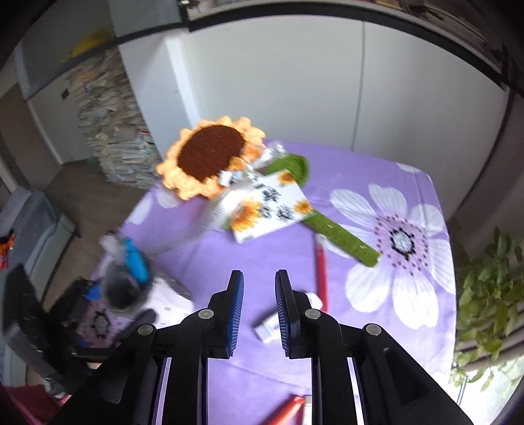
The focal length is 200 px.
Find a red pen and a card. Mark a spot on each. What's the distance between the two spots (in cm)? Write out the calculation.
Red pen: at (319, 248), depth ≈ 25.6 cm
Card: at (277, 202), depth ≈ 27.7 cm
Difference in the image plane ≈ 8.2 cm
Depth difference = 27.7 - 25.6 = 2.1 cm
Distance = √(difference in the image plane² + depth difference²) = √(8.2² + 2.1²) = 8.5 cm
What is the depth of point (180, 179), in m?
0.31
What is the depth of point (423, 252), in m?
0.23
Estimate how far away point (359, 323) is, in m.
0.19
